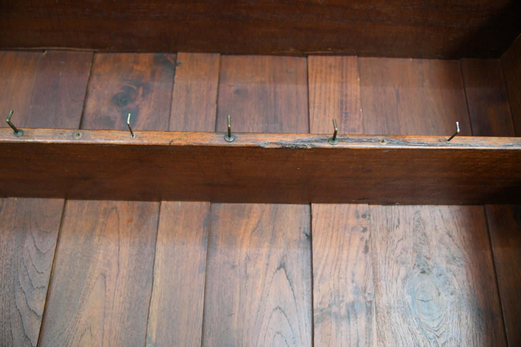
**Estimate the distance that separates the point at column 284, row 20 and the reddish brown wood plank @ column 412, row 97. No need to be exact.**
Around 0.20 meters

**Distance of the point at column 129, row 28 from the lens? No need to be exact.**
Around 0.90 meters

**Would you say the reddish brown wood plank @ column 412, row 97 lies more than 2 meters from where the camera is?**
No

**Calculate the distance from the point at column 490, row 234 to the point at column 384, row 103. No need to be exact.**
Around 0.21 meters

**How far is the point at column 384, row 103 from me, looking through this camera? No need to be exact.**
Around 0.92 meters

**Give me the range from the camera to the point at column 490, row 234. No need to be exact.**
Around 0.87 meters

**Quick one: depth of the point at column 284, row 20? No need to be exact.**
Around 0.89 meters

